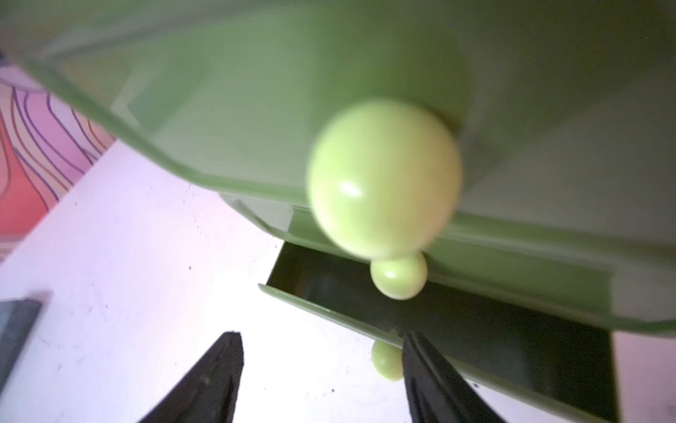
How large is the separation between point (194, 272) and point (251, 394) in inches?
5.70

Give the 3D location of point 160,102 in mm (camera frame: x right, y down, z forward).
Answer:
(-43, -26, 61)

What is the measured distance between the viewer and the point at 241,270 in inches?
10.32

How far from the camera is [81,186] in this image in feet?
1.508

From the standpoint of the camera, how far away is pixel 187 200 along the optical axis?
1.128 feet

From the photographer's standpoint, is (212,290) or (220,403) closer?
(220,403)

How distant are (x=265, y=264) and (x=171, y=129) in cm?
20.4

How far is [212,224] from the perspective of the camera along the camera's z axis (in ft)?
1.007

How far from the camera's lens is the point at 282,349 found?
21.1cm

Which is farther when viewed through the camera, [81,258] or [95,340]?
[81,258]

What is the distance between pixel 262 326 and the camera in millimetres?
226

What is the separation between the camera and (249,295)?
0.245 meters

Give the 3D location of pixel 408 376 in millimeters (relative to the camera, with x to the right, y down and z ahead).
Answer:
(31, 61, 93)

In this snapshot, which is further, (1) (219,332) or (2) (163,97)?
(1) (219,332)

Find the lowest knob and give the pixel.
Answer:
(387, 360)

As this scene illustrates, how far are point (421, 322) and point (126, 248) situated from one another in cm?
39.5

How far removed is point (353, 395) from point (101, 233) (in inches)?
17.13

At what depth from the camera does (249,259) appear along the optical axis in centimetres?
26.5

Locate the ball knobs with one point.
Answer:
[384, 179]
